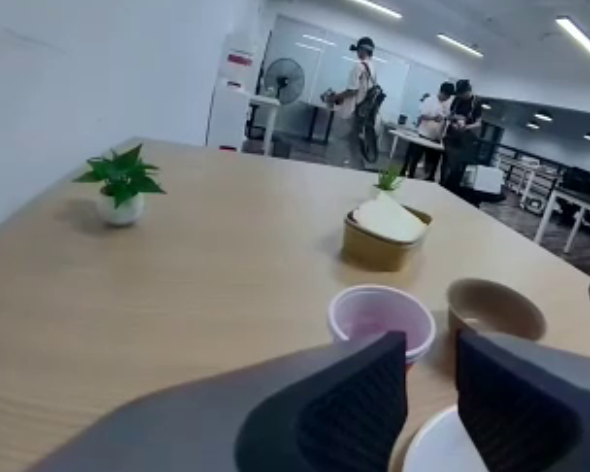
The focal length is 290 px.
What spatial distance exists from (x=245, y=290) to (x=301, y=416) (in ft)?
0.926

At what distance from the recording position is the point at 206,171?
2.225 ft

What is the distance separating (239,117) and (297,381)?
269.7 cm

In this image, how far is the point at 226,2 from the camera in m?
1.772

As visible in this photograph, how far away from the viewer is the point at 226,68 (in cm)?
230.2

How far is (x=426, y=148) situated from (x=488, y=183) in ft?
4.932

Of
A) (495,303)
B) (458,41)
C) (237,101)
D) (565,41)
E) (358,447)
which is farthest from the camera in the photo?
(458,41)

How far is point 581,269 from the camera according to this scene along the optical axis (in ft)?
6.591

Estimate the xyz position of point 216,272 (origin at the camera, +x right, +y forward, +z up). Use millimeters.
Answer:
(-92, 367, -43)

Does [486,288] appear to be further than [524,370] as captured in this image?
Yes

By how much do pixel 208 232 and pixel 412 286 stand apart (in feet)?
0.972

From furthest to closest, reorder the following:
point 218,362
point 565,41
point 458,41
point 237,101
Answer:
1. point 458,41
2. point 565,41
3. point 237,101
4. point 218,362

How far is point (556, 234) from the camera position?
285.5cm

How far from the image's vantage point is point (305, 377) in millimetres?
81

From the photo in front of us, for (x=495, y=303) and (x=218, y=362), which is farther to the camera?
(x=495, y=303)

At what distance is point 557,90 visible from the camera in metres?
3.233

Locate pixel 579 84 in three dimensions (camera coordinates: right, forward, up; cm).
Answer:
(450.3, 284.1, 252.6)

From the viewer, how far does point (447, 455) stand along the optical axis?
0.576 feet

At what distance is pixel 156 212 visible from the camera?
476mm

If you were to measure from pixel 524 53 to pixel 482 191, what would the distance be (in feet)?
13.927

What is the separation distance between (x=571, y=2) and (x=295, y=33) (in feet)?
15.327

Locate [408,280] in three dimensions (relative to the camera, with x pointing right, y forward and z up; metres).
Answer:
(0.154, 0.394, -0.067)

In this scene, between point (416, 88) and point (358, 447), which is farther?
point (416, 88)
